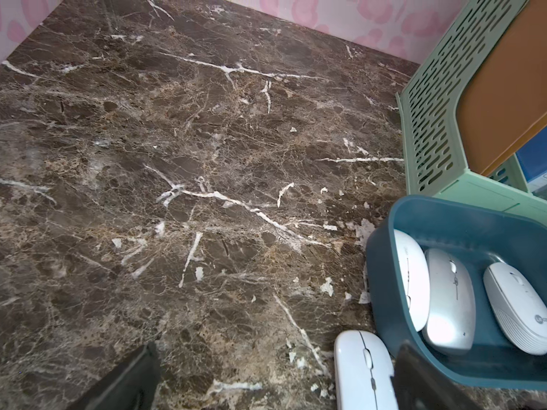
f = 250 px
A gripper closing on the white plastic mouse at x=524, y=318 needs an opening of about 58 millimetres.
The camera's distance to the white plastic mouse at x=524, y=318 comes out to 268 millimetres.
